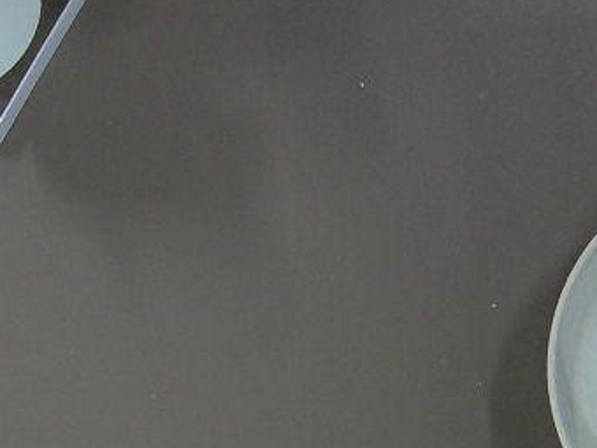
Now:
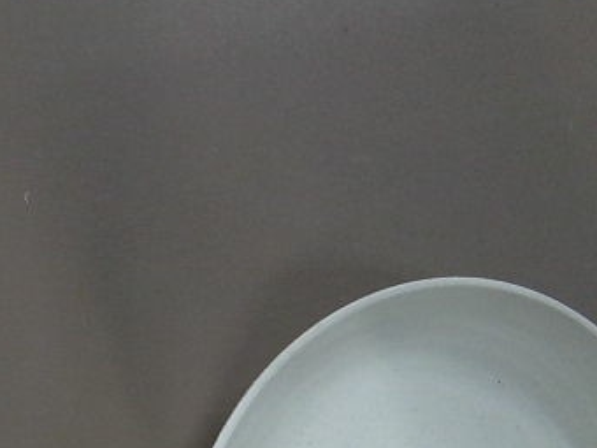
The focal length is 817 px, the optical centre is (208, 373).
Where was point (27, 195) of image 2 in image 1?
[483, 95]
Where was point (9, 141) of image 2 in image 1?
[476, 62]
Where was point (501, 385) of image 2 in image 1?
out of view
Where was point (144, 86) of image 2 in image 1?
[564, 30]
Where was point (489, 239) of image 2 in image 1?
out of view
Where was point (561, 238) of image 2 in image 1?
out of view
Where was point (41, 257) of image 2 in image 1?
[487, 132]
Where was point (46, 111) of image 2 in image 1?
[500, 45]
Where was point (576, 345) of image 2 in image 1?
out of view
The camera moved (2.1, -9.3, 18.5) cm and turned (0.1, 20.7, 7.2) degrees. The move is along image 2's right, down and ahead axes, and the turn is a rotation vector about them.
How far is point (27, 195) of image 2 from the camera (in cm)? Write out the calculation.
Match in image 1: (483, 95)
Lens distortion: small
Corrected for the turn = (483, 95) rotated by (-0.1, -20.7, -7.2) degrees = (144, 96)
Disparity in x = 144 − 27 = 117 px
Pixels from centre = 144 − 208 = -64 px
Depth = (focal length × move right − pixels from centre × move ahead) ÷ disparity = (817 × 2.1 − (-64) × 18.5) ÷ 117 = (1715.7 − (-1184)) ÷ 117 = 2899.7 ÷ 117 = 24.8 cm
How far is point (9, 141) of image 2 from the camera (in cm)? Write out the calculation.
Match in image 1: (476, 62)
Lens distortion: small
Corrected for the turn = (476, 62) rotated by (-0.1, -20.7, -7.2) degrees = (134, 65)
Disparity in x = 134 − 9 = 125 px
Pixels from centre = 134 − 208 = -74 px
Depth = (focal length × move right − pixels from centre × move ahead) ÷ disparity = (817 × 2.1 − (-74) × 18.5) ÷ 125 = (1715.7 − (-1369)) ÷ 125 = 3084.7 ÷ 125 = 24.7 cm
